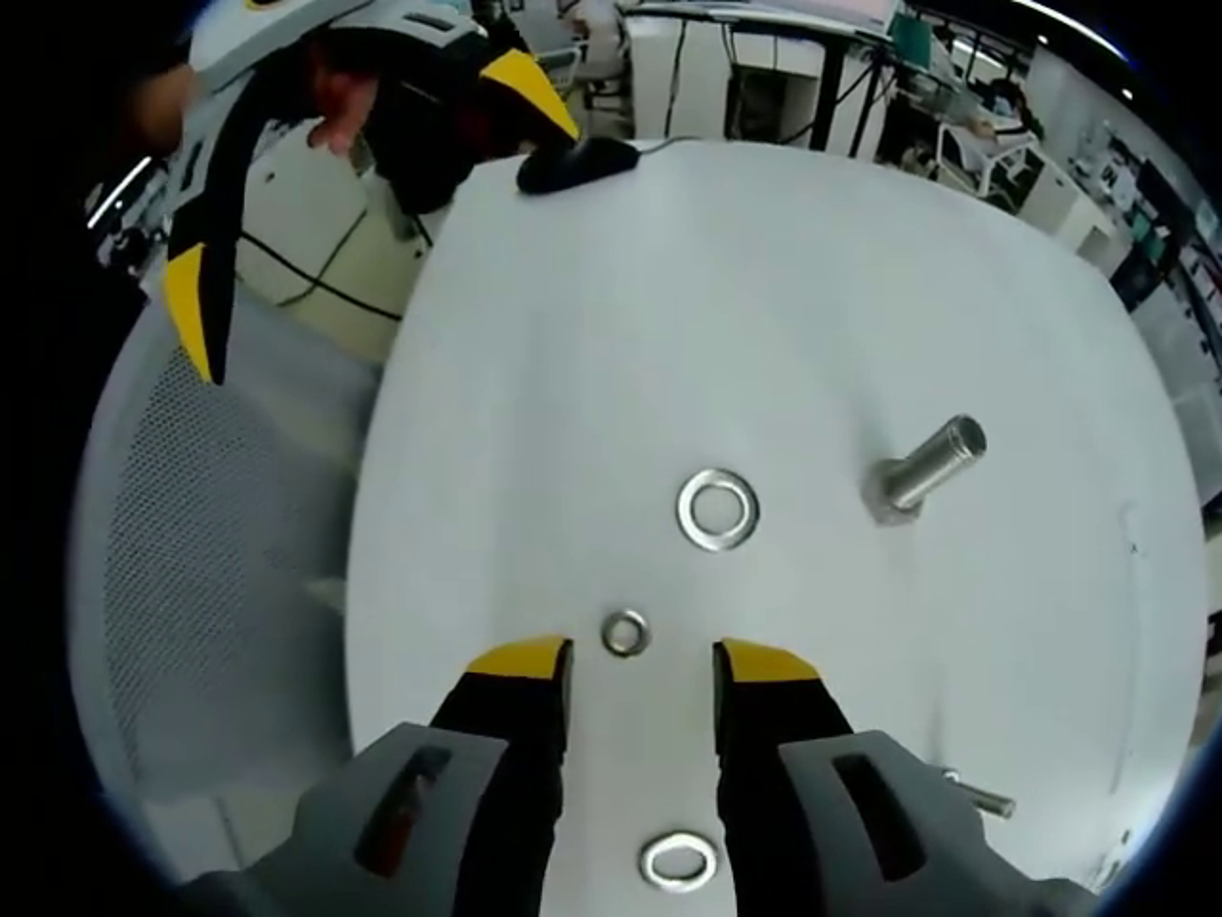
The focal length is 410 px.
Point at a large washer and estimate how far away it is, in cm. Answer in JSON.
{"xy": [720, 509], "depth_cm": 16.9}
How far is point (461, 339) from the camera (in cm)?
21.8
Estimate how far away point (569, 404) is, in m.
0.194
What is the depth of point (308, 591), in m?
0.154
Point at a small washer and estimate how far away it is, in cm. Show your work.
Location: (625, 633)
Endpoints: (602, 634), (650, 634)
Apparent size = 650 - 602 = 48 px
Actual size ≈ 1.9 cm
Distance = focal length · actual size / apparent size = 410 · 1.9 / 48 = 16.2 cm
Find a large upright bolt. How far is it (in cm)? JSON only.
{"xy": [930, 465], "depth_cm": 12.3}
